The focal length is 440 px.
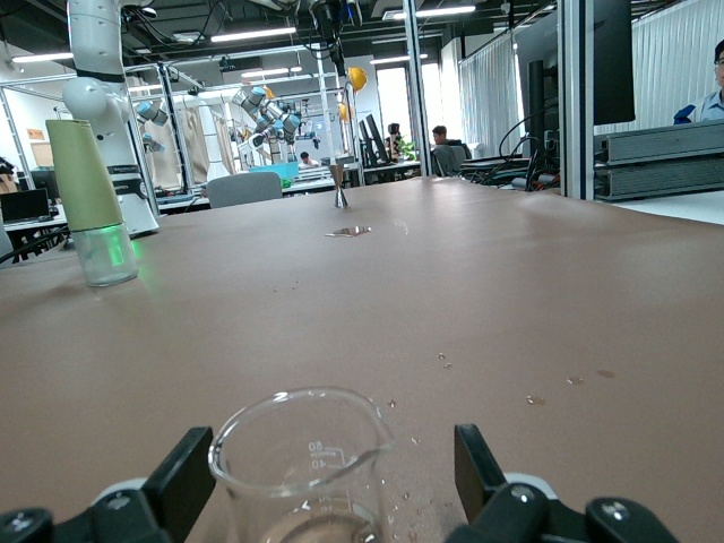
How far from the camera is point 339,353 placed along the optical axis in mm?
317

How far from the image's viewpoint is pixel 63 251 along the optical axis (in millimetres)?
1093

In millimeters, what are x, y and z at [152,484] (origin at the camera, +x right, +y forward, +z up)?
(-56, 115, -56)

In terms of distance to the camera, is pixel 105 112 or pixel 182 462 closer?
pixel 182 462

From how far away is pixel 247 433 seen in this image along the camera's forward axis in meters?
0.173

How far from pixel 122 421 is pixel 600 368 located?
28.5 cm

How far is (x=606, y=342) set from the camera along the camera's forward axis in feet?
0.914

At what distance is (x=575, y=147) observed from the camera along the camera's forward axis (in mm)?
714

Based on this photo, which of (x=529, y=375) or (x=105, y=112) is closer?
(x=529, y=375)

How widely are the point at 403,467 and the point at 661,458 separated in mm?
106

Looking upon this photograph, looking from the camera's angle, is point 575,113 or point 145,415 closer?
point 145,415

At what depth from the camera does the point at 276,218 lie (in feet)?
3.834

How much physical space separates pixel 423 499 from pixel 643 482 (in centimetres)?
8.5

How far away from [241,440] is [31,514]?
2.95 inches

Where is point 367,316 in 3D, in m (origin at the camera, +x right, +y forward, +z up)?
(0.002, 0.381, -0.037)

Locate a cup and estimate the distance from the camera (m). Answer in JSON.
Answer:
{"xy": [306, 475], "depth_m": 0.174}

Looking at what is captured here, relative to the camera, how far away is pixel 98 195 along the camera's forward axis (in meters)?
0.611

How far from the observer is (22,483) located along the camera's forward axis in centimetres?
21.8
